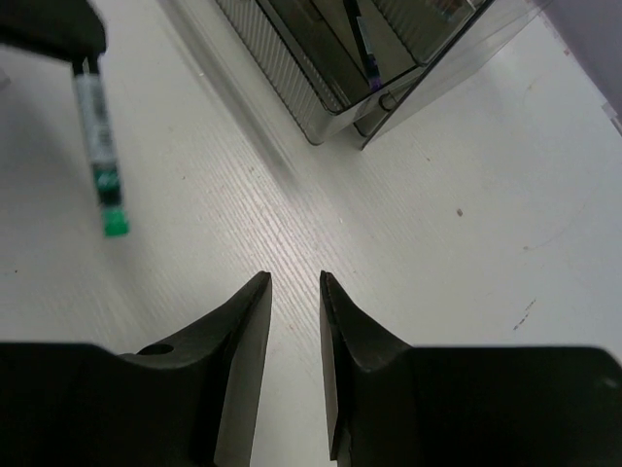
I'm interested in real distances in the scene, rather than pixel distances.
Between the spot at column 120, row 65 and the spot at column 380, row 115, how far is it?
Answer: 210 mm
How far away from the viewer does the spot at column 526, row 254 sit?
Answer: 349 mm
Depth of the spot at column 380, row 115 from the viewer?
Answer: 288 mm
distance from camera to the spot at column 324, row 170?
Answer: 321 mm
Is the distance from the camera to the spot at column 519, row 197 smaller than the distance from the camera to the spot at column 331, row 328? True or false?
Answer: false
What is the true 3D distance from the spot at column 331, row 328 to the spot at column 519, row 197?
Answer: 333 mm
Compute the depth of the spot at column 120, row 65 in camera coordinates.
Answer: 300 mm
